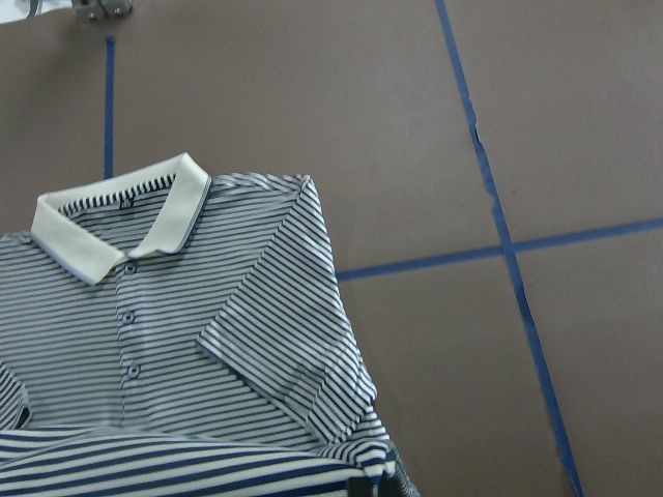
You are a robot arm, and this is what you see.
point 5,57 depth (from camera) (centimeters)	59
viewer distance to point 502,390 (centimeters)	42
farther from camera (point 520,390 vs point 370,217)	point 370,217
